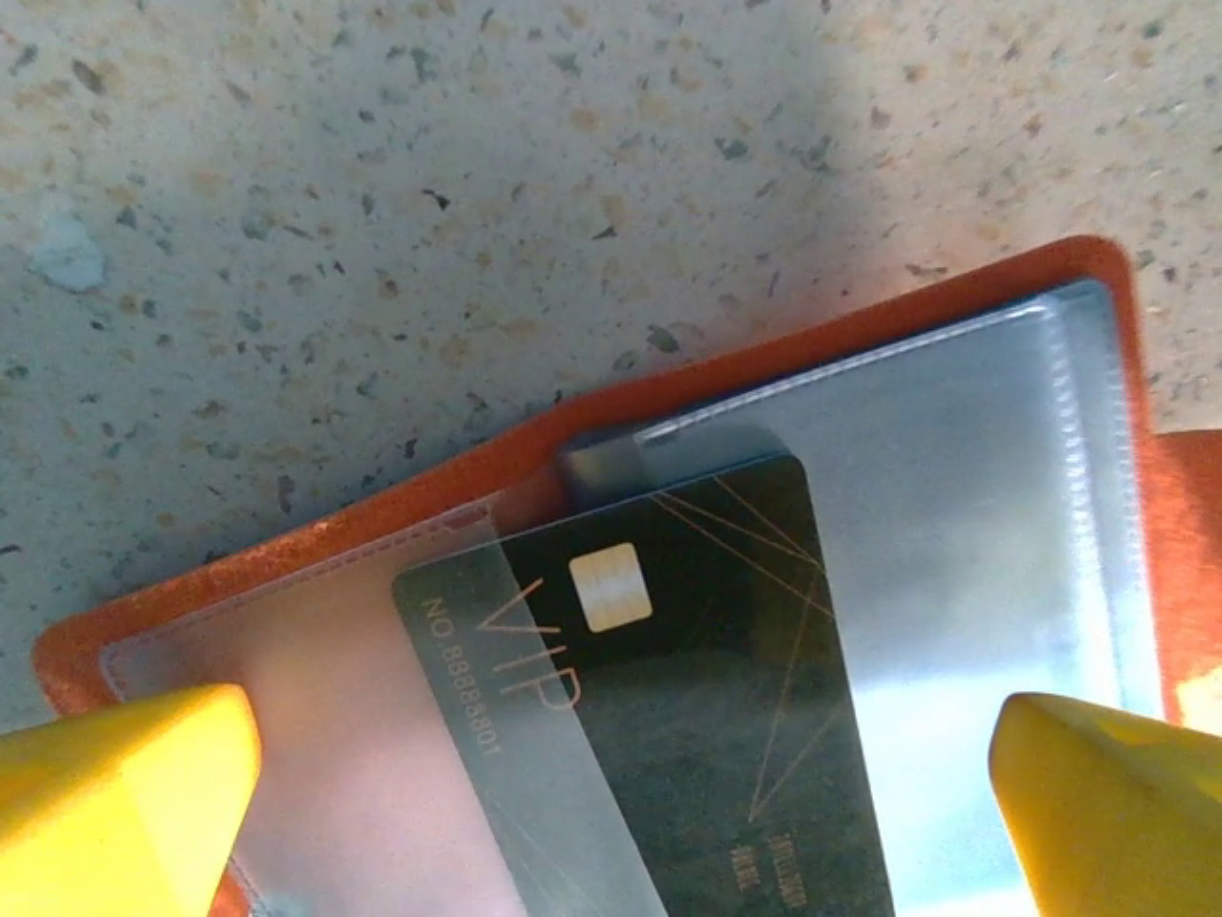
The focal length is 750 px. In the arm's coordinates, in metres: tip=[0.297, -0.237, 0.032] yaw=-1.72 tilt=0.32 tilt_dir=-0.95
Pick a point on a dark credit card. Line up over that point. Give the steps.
Dark credit card: at (669, 709)
Spot straight below the gripper: (608, 698)
Offset right in the picture: about 0.009 m
Offset up in the picture: about -0.003 m
Picture right, in the arm's axes = (cos(yaw), sin(yaw)) = (cos(-1.72), sin(-1.72)) = (-0.149, -0.989)
Picture up, in the arm's axes = (-sin(yaw), cos(yaw)) = (0.989, -0.149)
Move = offset right * picture right + offset up * picture up = 0.009 * (-0.149, -0.989) + (-0.003) * (0.989, -0.149) = (-0.004, -0.008) m
Goal = tip + move = (0.297, -0.237) + (-0.004, -0.008) = (0.293, -0.245) m
Distance to move = sqrt((-0.004)^2 + (-0.008)^2) = 0.009 m
Lined up already (within 0.02 m)? 0.009 < 0.02, so yes
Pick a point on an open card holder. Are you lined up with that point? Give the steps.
Open card holder: at (955, 518)
Spot straight below the gripper: (608, 698)
Offset right in the picture: about 0.046 m
Offset up in the picture: about 0.024 m
Picture right, in the arm's axes = (cos(yaw), sin(yaw)) = (cos(-1.72), sin(-1.72)) = (-0.149, -0.989)
Picture up, in the arm's axes = (-sin(yaw), cos(yaw)) = (0.989, -0.149)
Move = offset right * picture right + offset up * picture up = 0.046 * (-0.149, -0.989) + 0.024 * (0.989, -0.149) = (0.017, -0.049) m
Goal = tip + move = (0.297, -0.237) + (0.017, -0.049) = (0.314, -0.286) m
Distance to move = sqrt(0.017^2 + (-0.049)^2) = 0.052 m
Lined up (within 0.02 m)? 0.052 >= 0.02, so no
